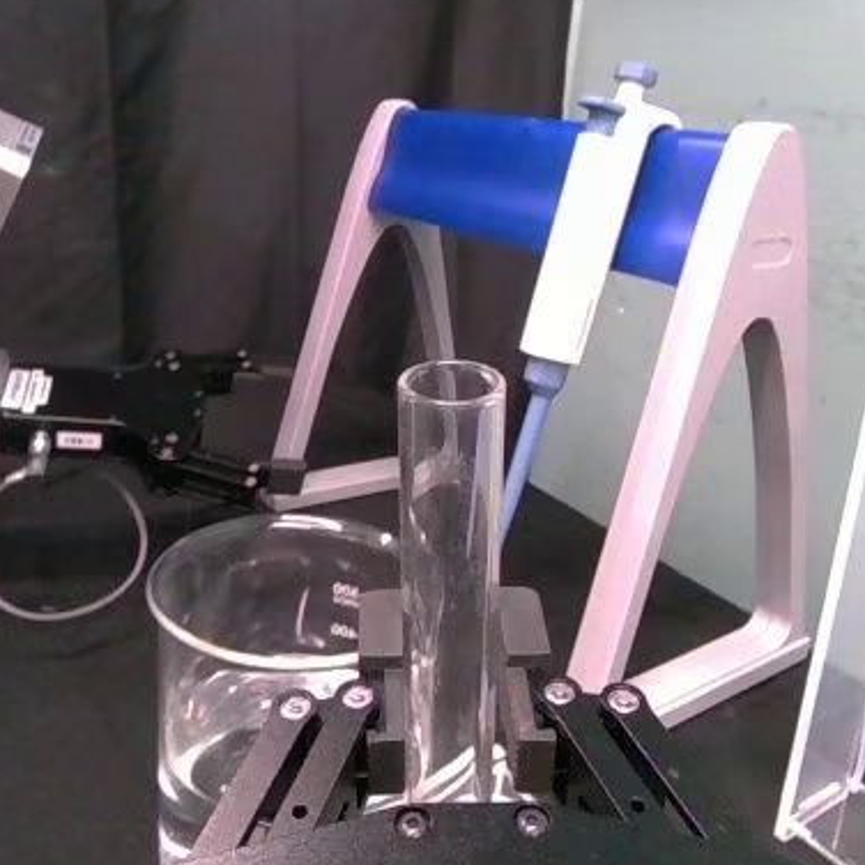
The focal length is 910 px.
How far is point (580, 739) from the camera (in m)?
0.13
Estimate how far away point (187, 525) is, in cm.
57.4
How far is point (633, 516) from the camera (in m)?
0.38
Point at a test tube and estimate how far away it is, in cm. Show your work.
Position in the image: (442, 606)
Edge pixels: (401, 582), (498, 582)
Apparent span = 498 − 401 = 97 px
Real span ≈ 1.5 cm
Depth = focal length × real span ÷ apparent span = 910 × 1.5 ÷ 97 = 14.1 cm
